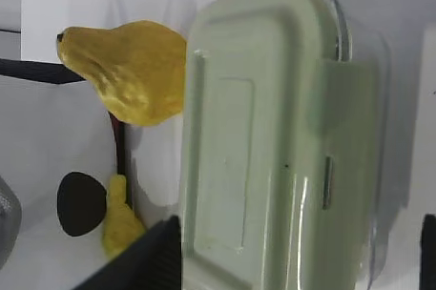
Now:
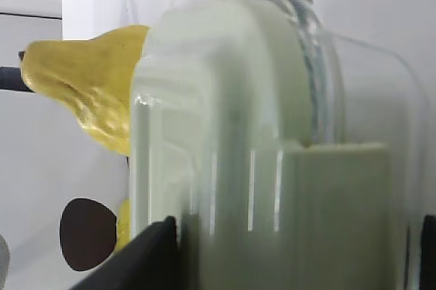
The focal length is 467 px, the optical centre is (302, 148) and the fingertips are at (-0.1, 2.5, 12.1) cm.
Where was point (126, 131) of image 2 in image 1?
[141, 100]
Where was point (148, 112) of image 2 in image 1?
[204, 63]
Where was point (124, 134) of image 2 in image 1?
[139, 103]
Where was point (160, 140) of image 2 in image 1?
[215, 80]
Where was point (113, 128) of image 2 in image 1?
[129, 99]
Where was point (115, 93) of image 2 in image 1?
[134, 70]
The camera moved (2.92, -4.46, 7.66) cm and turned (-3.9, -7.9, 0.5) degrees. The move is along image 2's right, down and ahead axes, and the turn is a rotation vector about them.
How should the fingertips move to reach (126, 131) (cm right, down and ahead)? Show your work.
Same point in image 1: (141, 100)
Lens distortion: small
Without the rotation = (141, 100) rotated by (3.9, 7.9, -0.5) degrees = (209, 71)
Disparity in x = 209 - 126 = 83 px
Pixels from centre = 209 - 302 = -93 px
Depth = (focal length · move right - pixels from centre · move ahead) / disparity = (467 · 2.92 - (-93) · 7.66) / 83 = (1363.64 - (-712.38)) / 83 = 2076.02 / 83 = 25.0 cm
Right of the camera = (x - centre x) · depth / focal length = (126 - 302) · 25.0 / 467 = -9.4 cm
Down from the camera = (y - centre y) · depth / focal length = (131 - 148) · 25.0 / 467 = -0.9 cm
From the fingertips = (right, down, depth) - fingertips = (-9.4, -0.9, 25.0) - (-0.1, 2.5, 12.1) = (-9.3, -3.4, 12.9) cm
Would the fingertips close on that exact spot? no
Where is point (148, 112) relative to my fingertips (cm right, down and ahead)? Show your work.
Same point in image 1: (204, 63)
Lens distortion: small
Without the rotation = (204, 63) rotated by (3.9, 7.9, -0.5) degrees = (268, 32)
Disparity in x = 268 - 148 = 120 px
Pixels from centre = 268 - 302 = -34 px
Depth = (focal length · move right - pixels from centre · move ahead) / disparity = (467 · 2.92 - (-34) · 7.66) / 120 = (1363.64 - (-260.44)) / 120 = 1624.08 / 120 = 13.5 cm
Right of the camera = (x - centre x) · depth / focal length = (148 - 302) · 13.5 / 467 = -4.5 cm
Down from the camera = (y - centre y) · depth / focal length = (112 - 148) · 13.5 / 467 = -1.0 cm
From the fingertips = (right, down, depth) - fingertips = (-4.5, -1.0, 13.5) - (-0.1, 2.5, 12.1) = (-4.4, -3.5, 1.4) cm
Would the fingertips close on that exact spot? no
